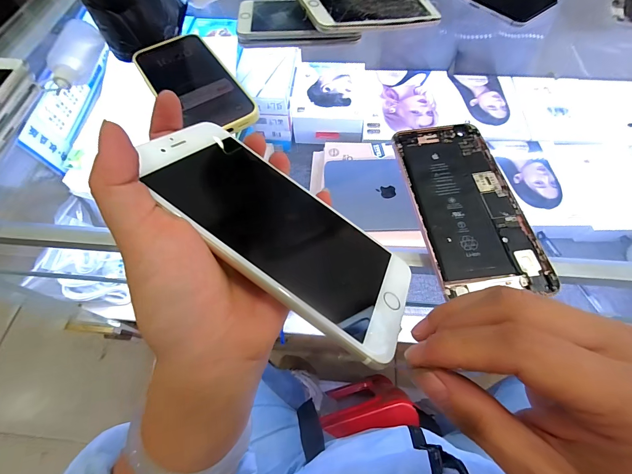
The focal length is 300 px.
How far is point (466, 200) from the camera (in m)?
0.231
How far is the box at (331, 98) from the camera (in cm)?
62.5
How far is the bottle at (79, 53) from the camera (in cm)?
30.7
